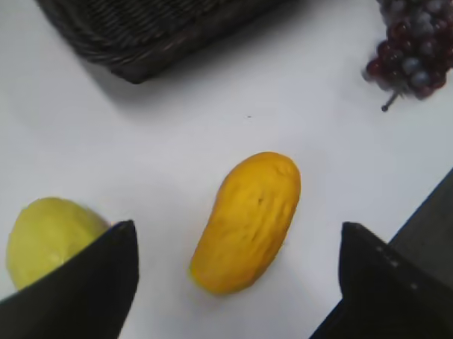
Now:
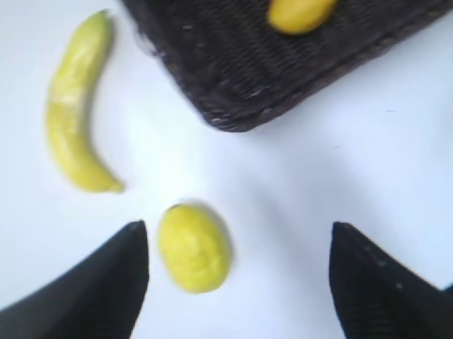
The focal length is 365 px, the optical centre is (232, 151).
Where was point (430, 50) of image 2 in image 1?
[321, 6]
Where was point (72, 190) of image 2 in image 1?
out of view
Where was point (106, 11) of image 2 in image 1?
out of view
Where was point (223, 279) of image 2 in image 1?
hidden
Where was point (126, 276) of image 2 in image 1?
on the gripper
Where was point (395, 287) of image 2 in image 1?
on the gripper
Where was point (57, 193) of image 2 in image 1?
out of view
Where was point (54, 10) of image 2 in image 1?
out of view
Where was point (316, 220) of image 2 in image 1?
hidden
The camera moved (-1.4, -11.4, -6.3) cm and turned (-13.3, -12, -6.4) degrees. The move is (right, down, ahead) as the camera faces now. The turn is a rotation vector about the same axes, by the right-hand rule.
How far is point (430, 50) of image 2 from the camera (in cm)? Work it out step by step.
Match in image 1: (321, 6)
Lens distortion: small
Corrected for the turn = (321, 6) rotated by (13.3, 12, 6.4) degrees = (453, -105)
Parallax in y = -105 − 50 = -155 px
Pixels from centre = -105 − 151 = -256 px
Depth = (focal length × move down − pixels from centre × move ahead) ÷ parallax = (365 × (-11.4) − (-256) × (-6.3)) ÷ (-155) = (-4161 − 1612.8) ÷ (-155) = -5773.8 ÷ (-155) = 37.3 cm
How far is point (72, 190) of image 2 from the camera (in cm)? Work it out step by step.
Match in image 1: out of view, so can't triangulate
Depth ≈ 39.2 cm
